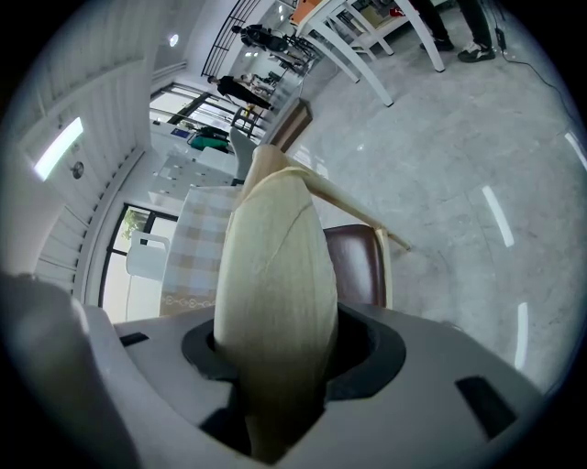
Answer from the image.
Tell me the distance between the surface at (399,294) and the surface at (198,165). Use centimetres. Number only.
326.3
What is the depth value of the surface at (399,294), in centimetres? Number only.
49.7
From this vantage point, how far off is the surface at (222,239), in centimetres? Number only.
33.4
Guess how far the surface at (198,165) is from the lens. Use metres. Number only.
2.204
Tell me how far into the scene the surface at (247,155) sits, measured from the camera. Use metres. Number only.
0.924
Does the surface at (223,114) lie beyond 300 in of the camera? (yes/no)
no
